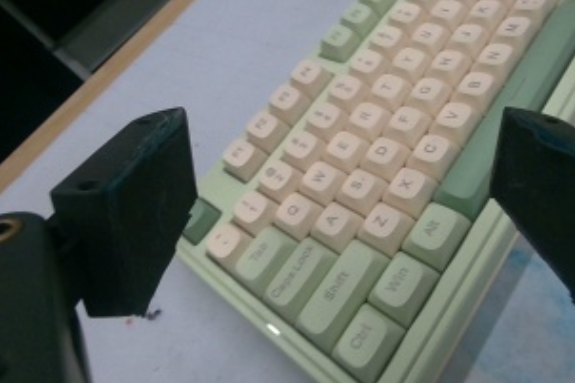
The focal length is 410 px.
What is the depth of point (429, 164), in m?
0.169
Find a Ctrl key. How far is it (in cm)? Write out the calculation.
Pixel: (374, 334)
Edges: (345, 330), (388, 359)
Span in the image = √((388 - 345)² + (359 - 330)²) = 52 px
Actual span ≈ 1.7 cm
Distance = focal length · actual span / span in the image = 410 · 1.7 / 52 = 13.4 cm
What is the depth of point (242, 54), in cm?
33.2
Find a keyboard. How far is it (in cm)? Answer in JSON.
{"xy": [347, 239], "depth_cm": 16.8}
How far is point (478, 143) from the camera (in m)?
0.167
